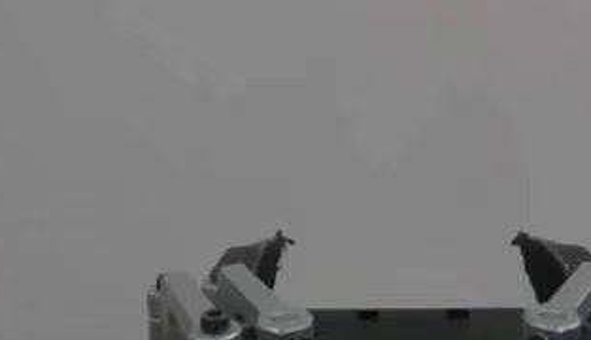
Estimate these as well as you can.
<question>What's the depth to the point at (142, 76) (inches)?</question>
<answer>Approx. 27.4 in</answer>
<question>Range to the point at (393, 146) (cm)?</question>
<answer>Approx. 66.4 cm</answer>
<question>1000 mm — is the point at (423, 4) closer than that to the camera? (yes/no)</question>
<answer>Yes</answer>
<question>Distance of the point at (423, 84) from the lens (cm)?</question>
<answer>Approx. 65.3 cm</answer>
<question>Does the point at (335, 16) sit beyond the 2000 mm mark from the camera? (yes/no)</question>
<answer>No</answer>
